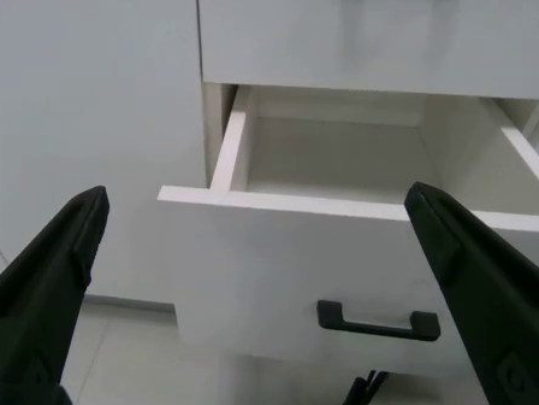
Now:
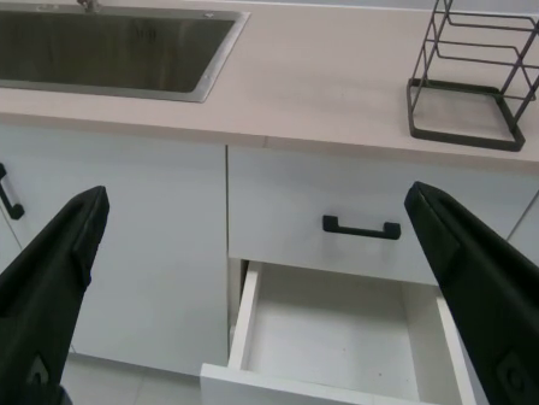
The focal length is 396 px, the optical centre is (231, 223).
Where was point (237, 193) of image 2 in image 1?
out of view
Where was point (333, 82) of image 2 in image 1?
out of view
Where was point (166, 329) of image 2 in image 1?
[130, 233]
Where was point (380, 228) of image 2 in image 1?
out of view
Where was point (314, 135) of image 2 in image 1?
out of view
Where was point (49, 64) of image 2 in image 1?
out of view
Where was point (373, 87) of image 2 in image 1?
out of view
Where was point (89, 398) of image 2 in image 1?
hidden
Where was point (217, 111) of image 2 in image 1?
out of view
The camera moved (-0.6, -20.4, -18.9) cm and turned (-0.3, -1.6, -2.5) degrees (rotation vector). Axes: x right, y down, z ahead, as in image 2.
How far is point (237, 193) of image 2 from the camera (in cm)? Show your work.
In image 1: out of view, so can't triangulate
Depth by eye ≈ 52.7 cm
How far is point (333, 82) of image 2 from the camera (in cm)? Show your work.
In image 1: out of view, so can't triangulate
Depth by eye ≈ 56.4 cm
